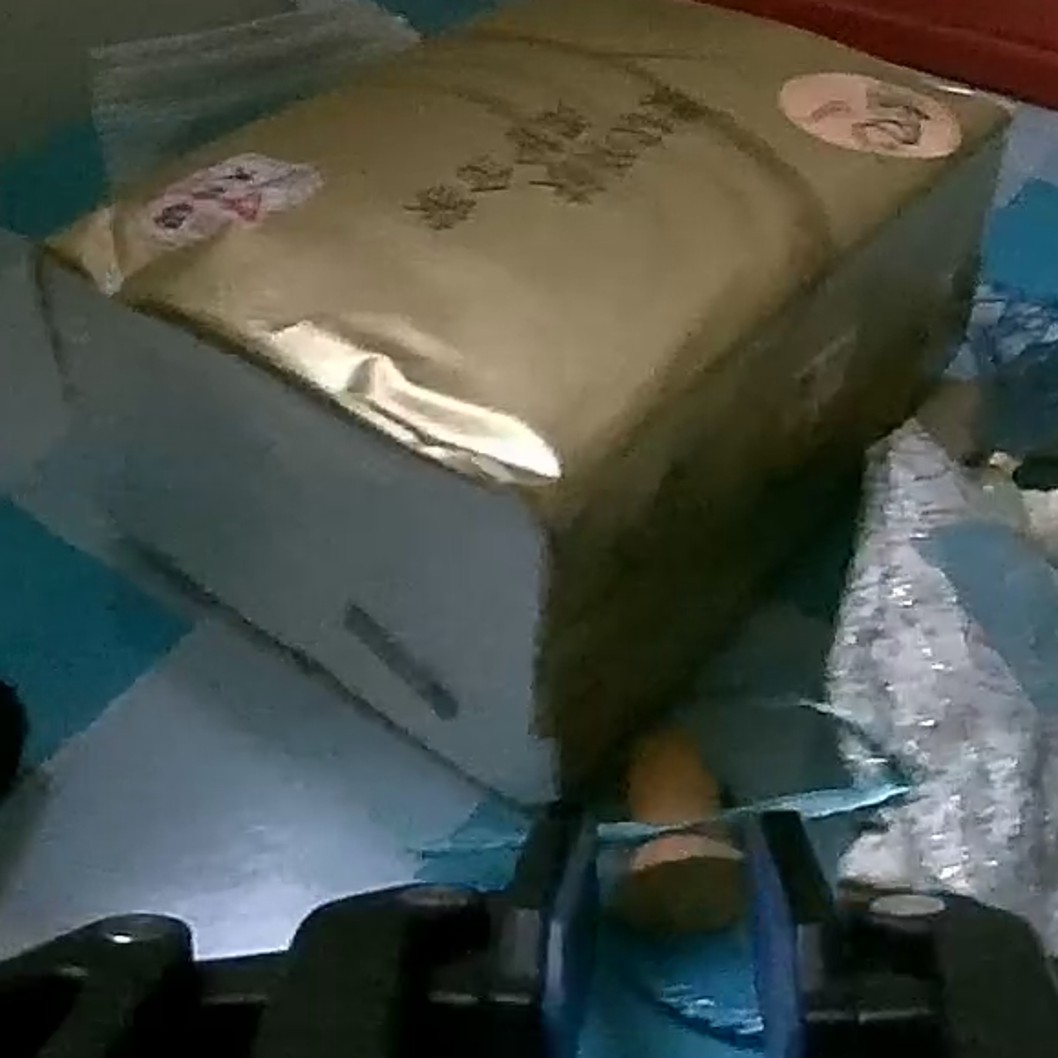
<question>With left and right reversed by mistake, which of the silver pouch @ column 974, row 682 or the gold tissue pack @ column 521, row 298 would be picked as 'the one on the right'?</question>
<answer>the gold tissue pack</answer>
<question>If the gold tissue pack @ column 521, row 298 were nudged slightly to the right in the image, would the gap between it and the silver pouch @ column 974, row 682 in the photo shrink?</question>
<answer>yes</answer>
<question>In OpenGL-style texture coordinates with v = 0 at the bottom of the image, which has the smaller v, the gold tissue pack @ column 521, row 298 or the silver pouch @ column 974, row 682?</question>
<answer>the silver pouch</answer>
